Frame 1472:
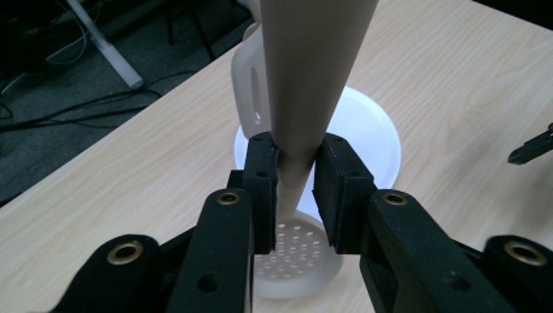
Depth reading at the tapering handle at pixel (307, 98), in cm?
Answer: It's about 7.4 cm away.
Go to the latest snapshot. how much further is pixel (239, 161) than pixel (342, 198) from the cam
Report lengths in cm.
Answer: About 27.3 cm.
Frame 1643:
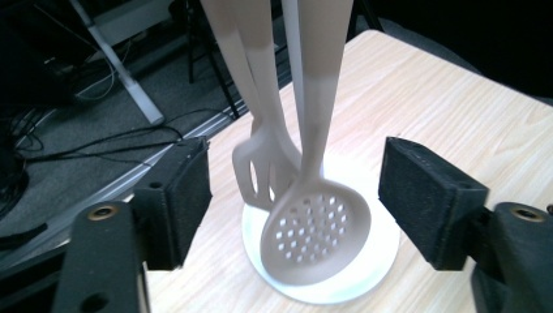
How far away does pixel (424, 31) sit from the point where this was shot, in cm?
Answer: Estimated at 134.2 cm.
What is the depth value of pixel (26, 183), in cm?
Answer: Pixel (26, 183) sits about 128.3 cm away.
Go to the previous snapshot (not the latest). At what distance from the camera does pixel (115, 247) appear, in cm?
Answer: 6.1 cm from the camera.
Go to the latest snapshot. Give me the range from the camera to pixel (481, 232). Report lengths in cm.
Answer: Roughly 7.2 cm.
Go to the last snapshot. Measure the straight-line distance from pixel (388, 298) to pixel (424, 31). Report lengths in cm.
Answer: The distance is about 139.6 cm.
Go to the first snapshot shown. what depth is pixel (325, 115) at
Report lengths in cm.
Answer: The camera is 8.3 cm from pixel (325, 115).
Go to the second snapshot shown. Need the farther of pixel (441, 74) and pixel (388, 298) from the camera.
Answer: Pixel (441, 74) is further away.
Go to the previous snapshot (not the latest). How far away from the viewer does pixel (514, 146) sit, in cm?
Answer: 34.8 cm from the camera.
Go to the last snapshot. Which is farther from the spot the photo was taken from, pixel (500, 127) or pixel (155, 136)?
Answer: Pixel (155, 136) is further away.
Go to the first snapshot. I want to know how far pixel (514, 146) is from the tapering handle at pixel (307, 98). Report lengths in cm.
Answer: Around 39.9 cm.
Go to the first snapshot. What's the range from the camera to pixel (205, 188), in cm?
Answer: The camera is 35.3 cm from pixel (205, 188).
